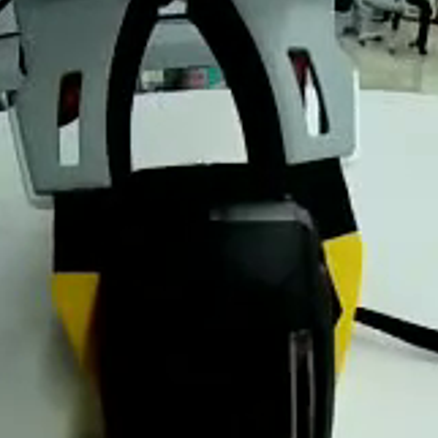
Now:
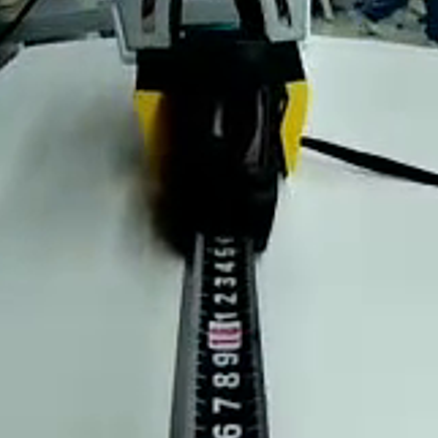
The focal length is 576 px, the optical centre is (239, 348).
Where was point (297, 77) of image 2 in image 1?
[342, 227]
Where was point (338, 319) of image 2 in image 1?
out of view
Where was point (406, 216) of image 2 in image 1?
out of view
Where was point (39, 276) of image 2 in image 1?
out of view
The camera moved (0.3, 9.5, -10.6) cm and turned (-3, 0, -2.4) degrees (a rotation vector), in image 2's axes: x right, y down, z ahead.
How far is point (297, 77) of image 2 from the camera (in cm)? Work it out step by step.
In image 1: (342, 227)
Lens distortion: too large to triangulate
Estimated depth ≈ 26.0 cm
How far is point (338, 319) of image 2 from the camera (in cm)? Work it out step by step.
In image 1: out of view, so can't triangulate
Estimated depth ≈ 21.8 cm
